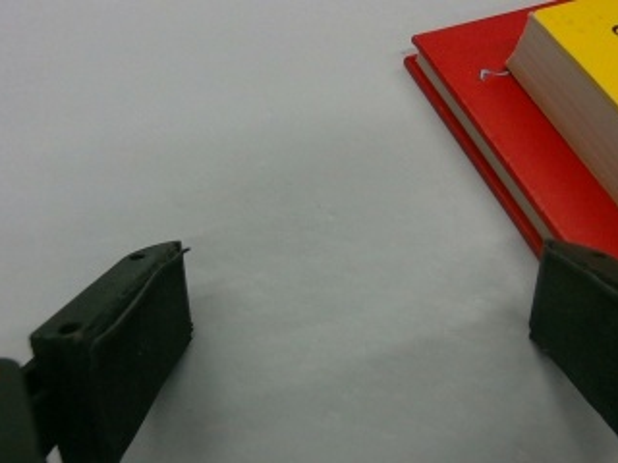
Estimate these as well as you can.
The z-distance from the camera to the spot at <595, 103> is 4 inches.
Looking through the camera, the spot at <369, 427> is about 4 inches away.
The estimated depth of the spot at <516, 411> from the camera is 4 inches.
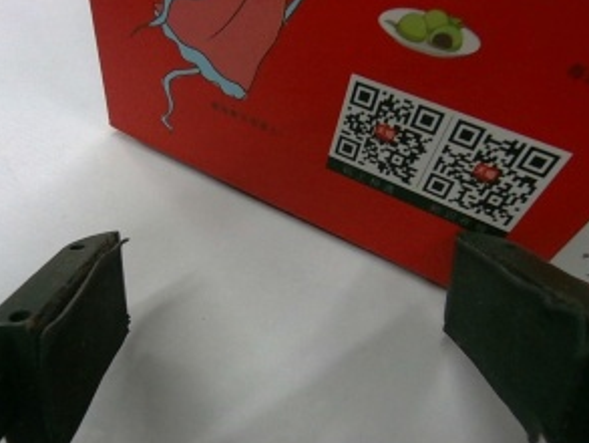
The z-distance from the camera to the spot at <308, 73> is 4 inches.
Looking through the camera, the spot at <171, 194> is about 5 inches away.
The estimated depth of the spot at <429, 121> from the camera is 4 inches.
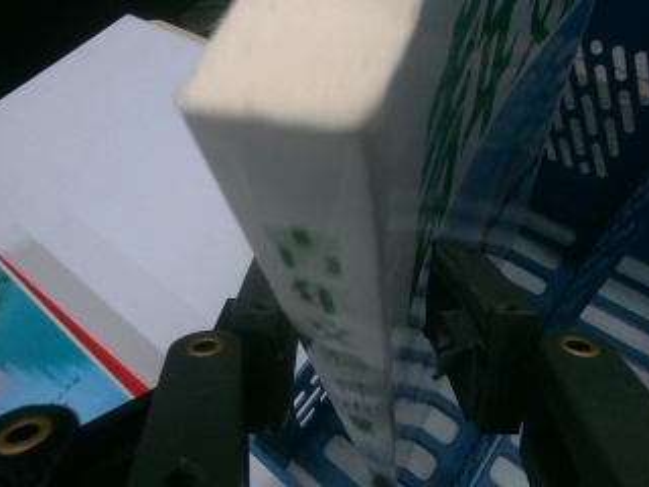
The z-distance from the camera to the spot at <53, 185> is 16 inches.
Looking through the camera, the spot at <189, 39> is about 20 inches away.
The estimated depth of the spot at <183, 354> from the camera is 3 inches.
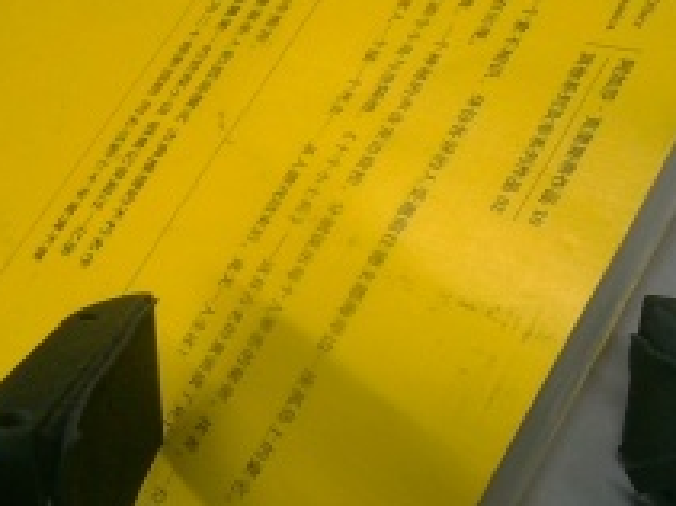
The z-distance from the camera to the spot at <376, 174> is 4 inches.
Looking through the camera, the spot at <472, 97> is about 4 inches away.
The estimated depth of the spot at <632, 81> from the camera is 4 inches.
